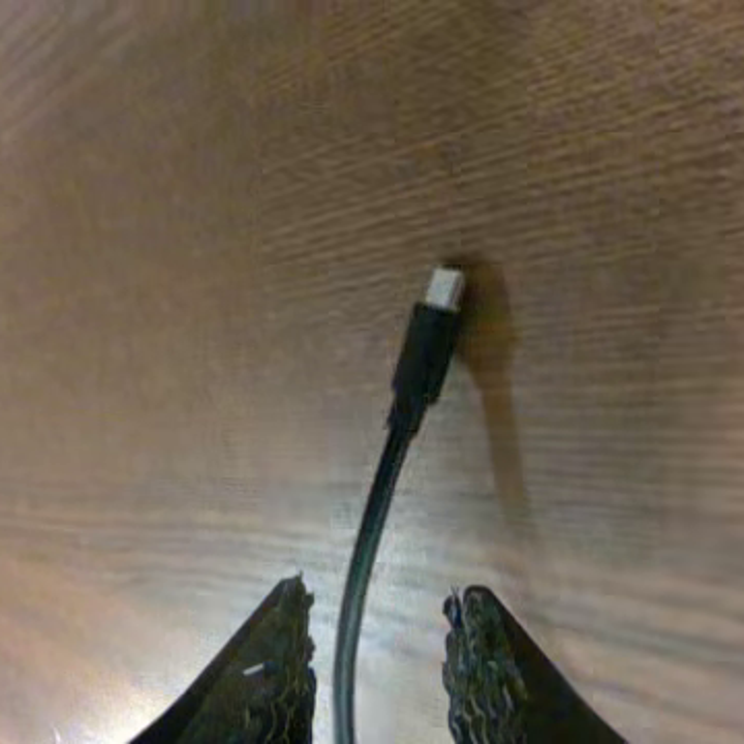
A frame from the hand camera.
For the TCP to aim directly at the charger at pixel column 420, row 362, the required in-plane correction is 0.6 cm right and 2.0 cm up.
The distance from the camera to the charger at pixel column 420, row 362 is 12.7 cm.
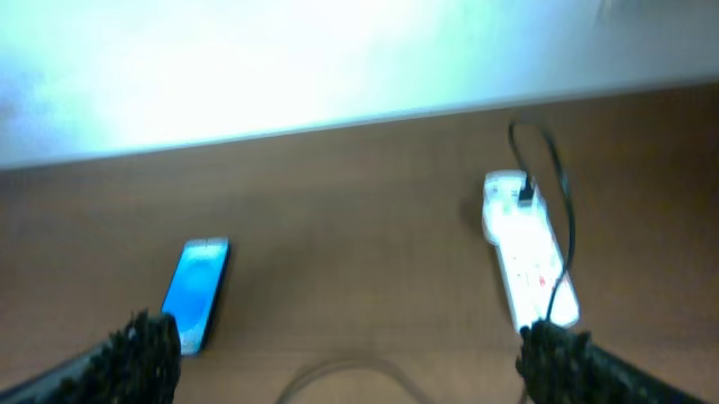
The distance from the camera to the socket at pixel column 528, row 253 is 42.5 cm.
